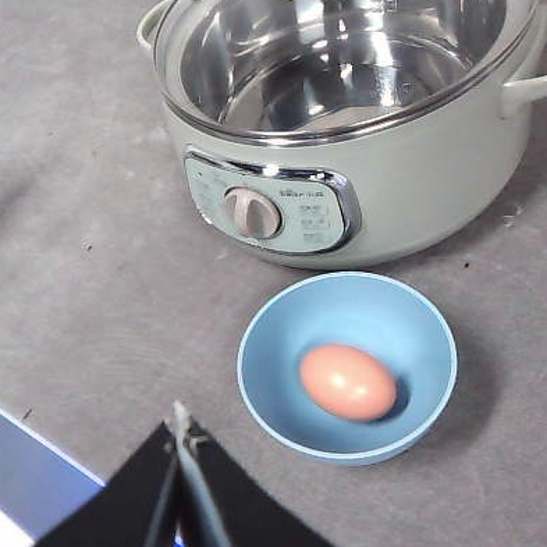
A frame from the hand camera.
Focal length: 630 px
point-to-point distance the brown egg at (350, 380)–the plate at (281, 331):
56 mm
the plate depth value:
401 mm
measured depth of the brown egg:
366 mm
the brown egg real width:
58 mm
